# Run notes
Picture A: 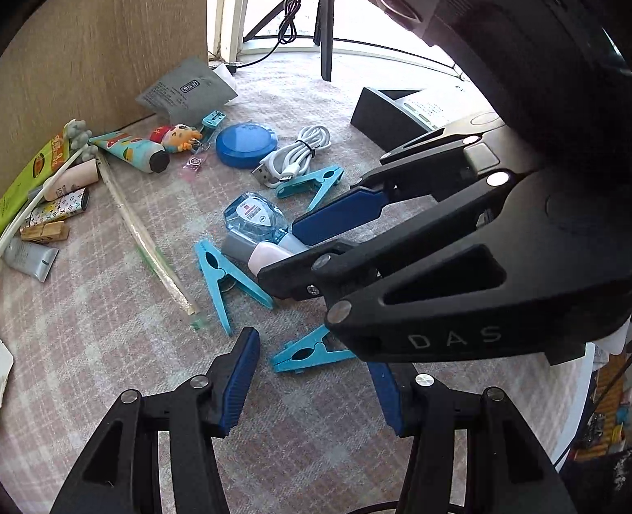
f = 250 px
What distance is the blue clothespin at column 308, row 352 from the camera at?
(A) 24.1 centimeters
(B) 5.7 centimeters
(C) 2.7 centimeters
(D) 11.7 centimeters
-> D
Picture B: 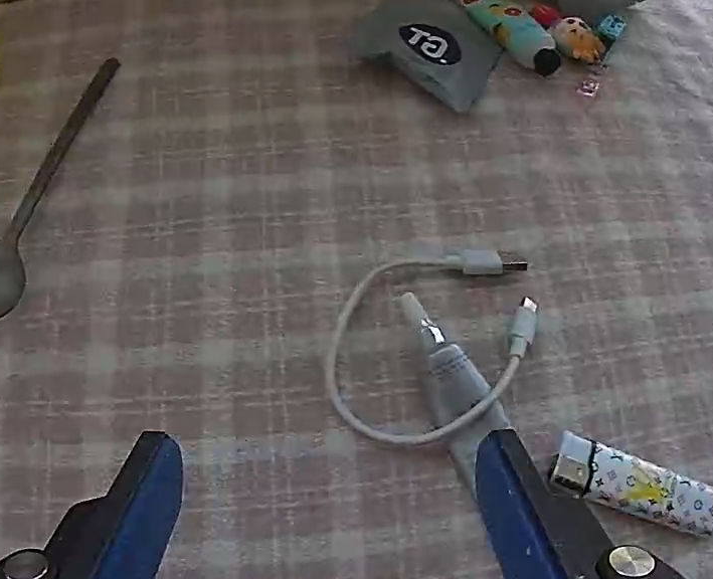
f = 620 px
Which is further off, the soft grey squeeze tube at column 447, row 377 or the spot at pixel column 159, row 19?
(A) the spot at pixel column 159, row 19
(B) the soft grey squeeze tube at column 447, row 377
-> A
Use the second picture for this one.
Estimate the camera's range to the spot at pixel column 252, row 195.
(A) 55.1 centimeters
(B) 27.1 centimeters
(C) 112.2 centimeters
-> B
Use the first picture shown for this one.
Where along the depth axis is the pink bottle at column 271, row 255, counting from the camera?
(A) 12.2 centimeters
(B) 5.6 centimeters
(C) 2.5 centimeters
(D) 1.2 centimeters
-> A
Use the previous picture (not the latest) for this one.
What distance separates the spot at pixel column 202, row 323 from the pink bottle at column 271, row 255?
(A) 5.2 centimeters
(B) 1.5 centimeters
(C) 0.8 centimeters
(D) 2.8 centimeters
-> A
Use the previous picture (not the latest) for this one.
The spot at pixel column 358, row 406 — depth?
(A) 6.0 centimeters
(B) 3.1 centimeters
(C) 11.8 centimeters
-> C
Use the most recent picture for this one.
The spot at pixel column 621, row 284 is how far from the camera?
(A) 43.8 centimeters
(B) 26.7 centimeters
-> B
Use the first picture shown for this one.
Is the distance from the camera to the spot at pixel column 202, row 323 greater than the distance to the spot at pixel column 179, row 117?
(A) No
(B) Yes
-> A
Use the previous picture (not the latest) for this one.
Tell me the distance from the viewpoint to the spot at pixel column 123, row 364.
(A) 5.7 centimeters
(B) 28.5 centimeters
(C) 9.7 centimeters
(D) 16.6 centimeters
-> C
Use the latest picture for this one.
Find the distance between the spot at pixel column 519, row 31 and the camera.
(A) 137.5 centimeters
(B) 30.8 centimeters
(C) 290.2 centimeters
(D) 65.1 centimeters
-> B
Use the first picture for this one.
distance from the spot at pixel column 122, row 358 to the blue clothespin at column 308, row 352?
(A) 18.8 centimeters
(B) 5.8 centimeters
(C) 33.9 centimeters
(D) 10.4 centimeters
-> D
